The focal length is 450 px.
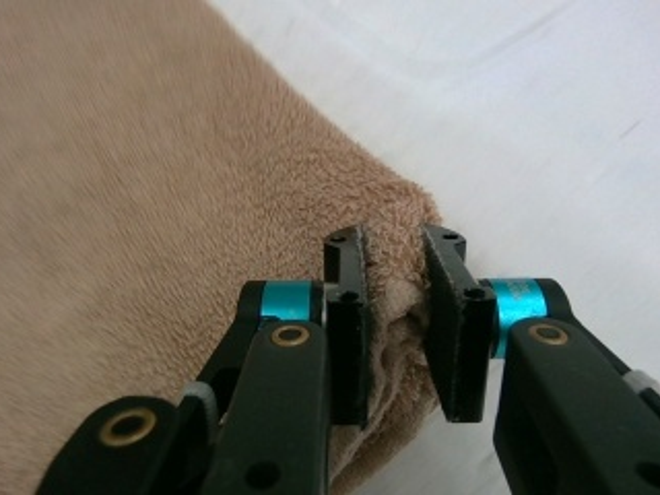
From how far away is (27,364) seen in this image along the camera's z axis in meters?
0.13

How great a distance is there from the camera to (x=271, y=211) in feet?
0.47

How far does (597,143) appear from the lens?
146mm

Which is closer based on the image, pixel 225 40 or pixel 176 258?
pixel 176 258

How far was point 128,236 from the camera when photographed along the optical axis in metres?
0.16

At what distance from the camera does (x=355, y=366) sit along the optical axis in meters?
0.08

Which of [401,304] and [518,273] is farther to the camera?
[518,273]

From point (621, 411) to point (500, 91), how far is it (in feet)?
0.46

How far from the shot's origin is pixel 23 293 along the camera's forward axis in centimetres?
15.6

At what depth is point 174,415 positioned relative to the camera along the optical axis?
5.6 cm

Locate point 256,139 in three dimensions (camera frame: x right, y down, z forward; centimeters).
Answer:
(-2.7, -4.0, 16.5)

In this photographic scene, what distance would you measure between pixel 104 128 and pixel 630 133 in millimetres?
199

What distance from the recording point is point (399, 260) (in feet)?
0.34

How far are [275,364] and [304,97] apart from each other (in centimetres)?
14.2

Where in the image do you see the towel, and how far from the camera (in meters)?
[114,225], 0.163 meters

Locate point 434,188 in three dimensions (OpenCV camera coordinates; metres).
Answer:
(0.035, -0.020, 0.150)

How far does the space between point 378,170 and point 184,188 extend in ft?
0.23

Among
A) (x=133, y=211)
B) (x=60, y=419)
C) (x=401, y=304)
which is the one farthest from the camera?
(x=133, y=211)
